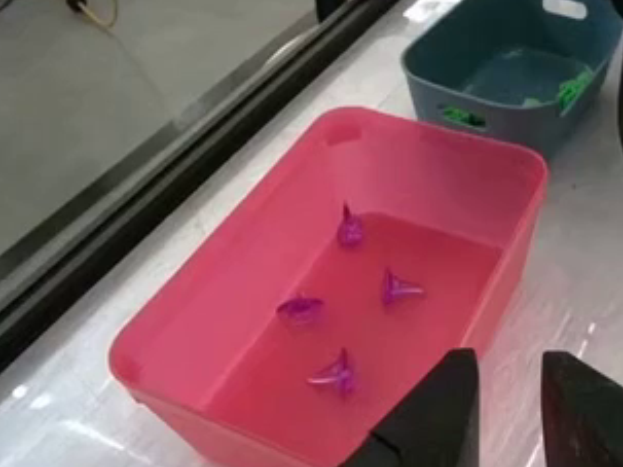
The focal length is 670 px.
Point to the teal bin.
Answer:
[570,89]

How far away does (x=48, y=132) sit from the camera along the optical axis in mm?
2093

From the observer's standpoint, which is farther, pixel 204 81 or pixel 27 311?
pixel 204 81

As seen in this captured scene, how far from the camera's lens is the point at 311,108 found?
48.2cm

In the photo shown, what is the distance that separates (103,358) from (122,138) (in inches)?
68.29

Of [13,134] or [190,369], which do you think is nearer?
[190,369]

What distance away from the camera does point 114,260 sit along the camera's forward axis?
0.403 meters

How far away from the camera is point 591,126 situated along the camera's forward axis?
0.419 metres

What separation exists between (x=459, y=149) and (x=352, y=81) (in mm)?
183

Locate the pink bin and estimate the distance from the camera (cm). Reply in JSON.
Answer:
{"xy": [342, 307], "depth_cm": 34.8}

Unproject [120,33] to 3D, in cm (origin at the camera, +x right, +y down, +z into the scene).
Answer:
(-62.0, -66.6, 243.5)

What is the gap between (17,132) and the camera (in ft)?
6.942

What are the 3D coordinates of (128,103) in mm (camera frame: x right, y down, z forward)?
(-522, -380, 2135)

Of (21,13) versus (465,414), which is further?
(21,13)

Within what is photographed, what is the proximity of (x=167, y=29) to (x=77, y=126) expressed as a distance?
0.534 metres

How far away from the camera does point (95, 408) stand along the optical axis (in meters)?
0.338

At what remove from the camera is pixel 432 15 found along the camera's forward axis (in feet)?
1.792

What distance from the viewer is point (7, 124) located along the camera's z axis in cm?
215.0

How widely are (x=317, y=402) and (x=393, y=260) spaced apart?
0.304 ft
